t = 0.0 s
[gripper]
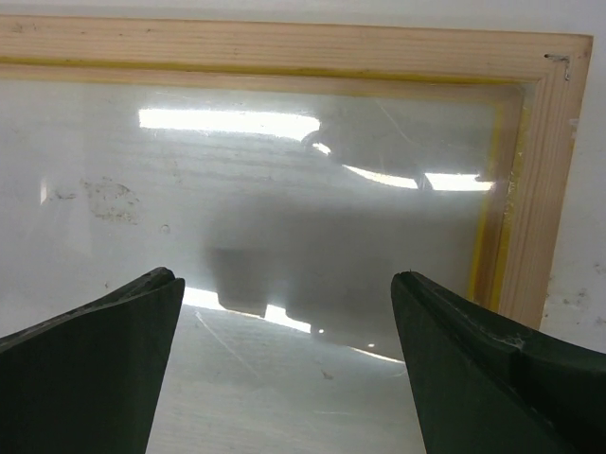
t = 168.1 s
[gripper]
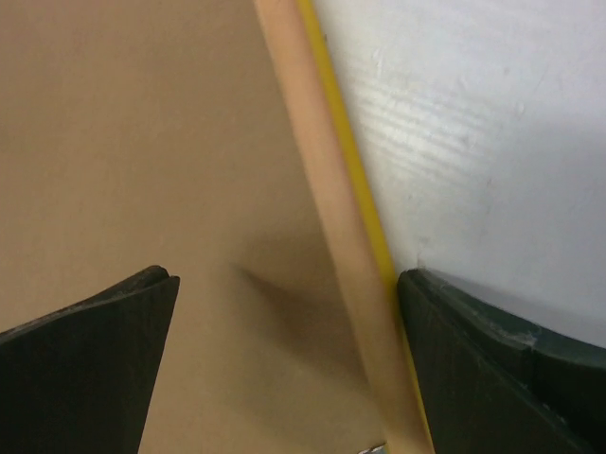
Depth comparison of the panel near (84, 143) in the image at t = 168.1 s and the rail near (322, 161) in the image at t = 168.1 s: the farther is the panel.
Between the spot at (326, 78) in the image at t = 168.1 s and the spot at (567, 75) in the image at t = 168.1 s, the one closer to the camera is the spot at (567, 75) in the image at t = 168.1 s.
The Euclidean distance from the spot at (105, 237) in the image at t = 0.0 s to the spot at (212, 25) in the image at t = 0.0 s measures 10cm.
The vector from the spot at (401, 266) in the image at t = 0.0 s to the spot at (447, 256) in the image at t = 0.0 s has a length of 2cm.
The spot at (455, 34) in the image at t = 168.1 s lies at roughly 14cm from the camera.
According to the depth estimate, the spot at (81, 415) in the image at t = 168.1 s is 8cm from the camera.
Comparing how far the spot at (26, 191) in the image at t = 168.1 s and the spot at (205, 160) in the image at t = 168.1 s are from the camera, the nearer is the spot at (205, 160) in the image at t = 168.1 s.
